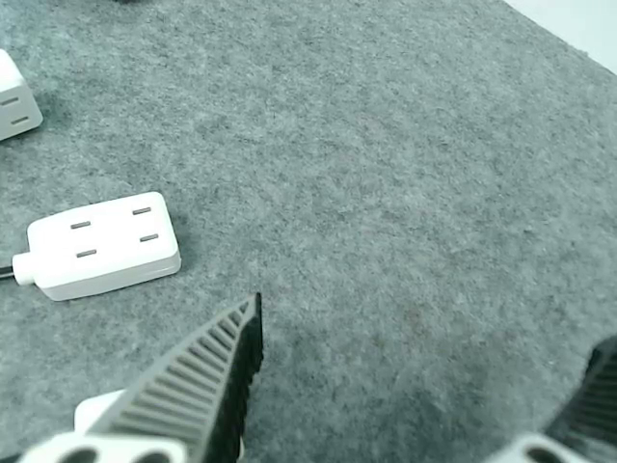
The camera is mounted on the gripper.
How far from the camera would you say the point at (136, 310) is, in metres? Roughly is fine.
approximately 0.17 metres
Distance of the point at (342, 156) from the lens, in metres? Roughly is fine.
approximately 0.24 metres
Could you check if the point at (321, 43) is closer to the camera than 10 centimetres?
no
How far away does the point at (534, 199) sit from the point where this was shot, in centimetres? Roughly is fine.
approximately 27 centimetres
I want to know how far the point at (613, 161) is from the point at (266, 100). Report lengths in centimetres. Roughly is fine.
approximately 25 centimetres
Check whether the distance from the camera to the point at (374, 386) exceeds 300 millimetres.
no
